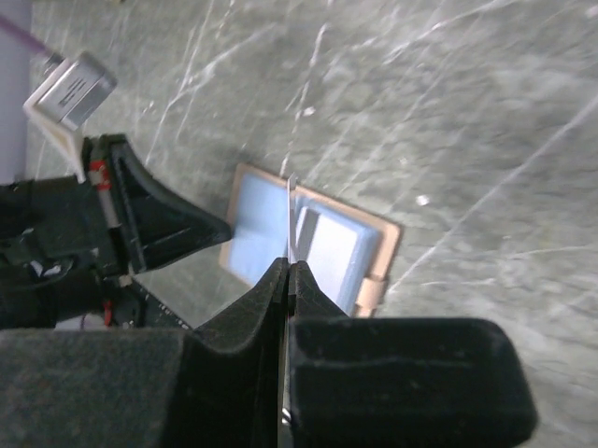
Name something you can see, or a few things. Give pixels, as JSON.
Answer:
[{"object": "card", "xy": [291, 219]}]

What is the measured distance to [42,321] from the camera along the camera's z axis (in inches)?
15.77

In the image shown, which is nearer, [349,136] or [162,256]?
[349,136]

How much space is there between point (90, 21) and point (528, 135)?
1.634 ft

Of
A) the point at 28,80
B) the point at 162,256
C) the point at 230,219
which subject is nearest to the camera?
the point at 162,256

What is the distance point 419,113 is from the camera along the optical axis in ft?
0.79

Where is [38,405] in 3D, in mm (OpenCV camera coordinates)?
(-22, 15, 30)

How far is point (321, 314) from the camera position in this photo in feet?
0.29

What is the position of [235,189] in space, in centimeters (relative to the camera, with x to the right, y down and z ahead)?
(-6.4, -2.9, 33.8)

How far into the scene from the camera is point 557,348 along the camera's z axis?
0.21 meters

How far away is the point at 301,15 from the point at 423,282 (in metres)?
0.22

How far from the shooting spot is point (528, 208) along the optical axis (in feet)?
0.70

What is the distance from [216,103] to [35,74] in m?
0.40

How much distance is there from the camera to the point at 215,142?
349 millimetres

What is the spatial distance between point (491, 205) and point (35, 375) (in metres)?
0.24

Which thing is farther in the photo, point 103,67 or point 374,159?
point 374,159

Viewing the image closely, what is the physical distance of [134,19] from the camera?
0.40 metres

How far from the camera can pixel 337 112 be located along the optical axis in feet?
0.90
